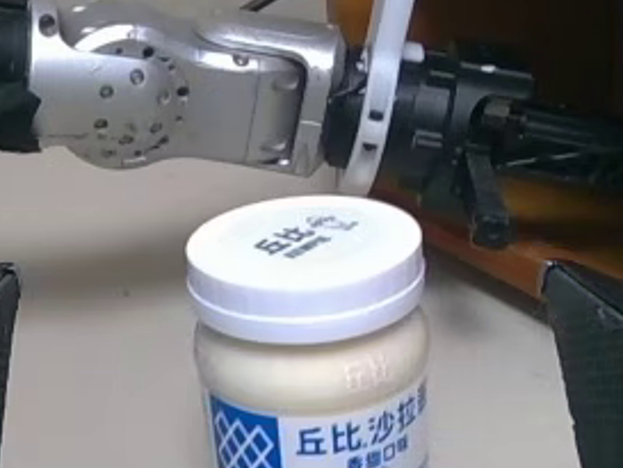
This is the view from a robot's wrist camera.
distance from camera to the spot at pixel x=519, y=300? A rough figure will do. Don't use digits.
thirty-nine centimetres
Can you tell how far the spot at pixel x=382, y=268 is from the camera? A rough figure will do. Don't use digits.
twenty-one centimetres
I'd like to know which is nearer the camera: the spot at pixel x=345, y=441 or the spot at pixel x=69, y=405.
the spot at pixel x=345, y=441
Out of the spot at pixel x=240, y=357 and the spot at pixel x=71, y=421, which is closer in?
the spot at pixel x=240, y=357
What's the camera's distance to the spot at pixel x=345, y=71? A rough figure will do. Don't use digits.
thirty-four centimetres
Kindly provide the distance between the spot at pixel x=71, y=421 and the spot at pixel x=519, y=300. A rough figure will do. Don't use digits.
nineteen centimetres
